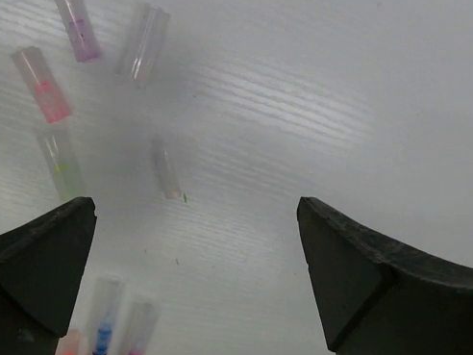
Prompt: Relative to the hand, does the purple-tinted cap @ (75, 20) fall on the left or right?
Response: From what I can see, left.

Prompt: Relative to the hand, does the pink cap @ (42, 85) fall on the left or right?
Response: From what I can see, left.

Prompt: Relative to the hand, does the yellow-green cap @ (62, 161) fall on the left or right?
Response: From what I can see, left.

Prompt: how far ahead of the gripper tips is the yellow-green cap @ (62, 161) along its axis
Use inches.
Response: The yellow-green cap @ (62, 161): 2.0 inches.

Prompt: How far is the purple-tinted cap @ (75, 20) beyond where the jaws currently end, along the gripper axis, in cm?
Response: 9.7 centimeters ahead.

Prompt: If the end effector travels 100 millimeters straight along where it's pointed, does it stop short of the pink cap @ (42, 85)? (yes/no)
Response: No.

